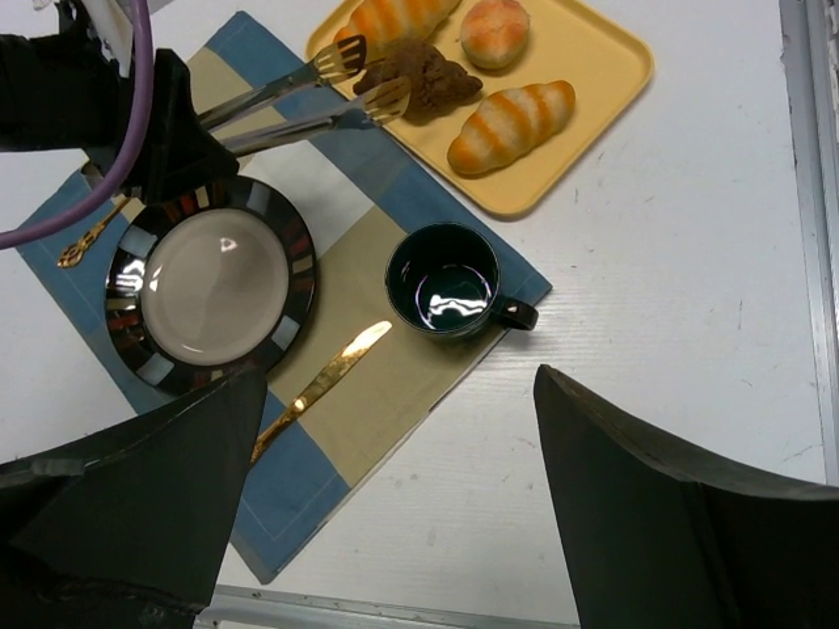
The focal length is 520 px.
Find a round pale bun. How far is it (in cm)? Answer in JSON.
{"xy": [496, 29], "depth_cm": 48.2}
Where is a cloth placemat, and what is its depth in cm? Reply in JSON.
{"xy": [380, 393], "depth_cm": 46.9}
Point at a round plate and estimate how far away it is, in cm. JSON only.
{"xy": [216, 282], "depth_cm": 51.0}
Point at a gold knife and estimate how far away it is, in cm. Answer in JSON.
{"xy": [321, 380], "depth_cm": 48.0}
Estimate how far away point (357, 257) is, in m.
0.496
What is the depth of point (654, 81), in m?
0.483
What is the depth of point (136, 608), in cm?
8.2
